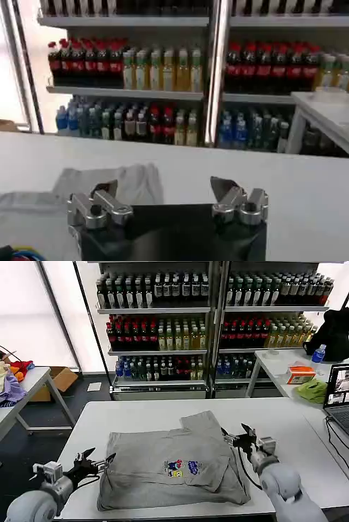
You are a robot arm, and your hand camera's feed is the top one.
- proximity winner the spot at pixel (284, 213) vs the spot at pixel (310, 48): the spot at pixel (284, 213)
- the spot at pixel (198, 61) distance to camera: 1195 mm
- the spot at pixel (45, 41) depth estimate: 1846 mm
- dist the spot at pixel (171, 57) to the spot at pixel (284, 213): 998 mm
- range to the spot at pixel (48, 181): 396 mm
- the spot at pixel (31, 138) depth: 551 mm
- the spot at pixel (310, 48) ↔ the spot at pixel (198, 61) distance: 540 mm
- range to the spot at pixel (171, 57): 1202 mm
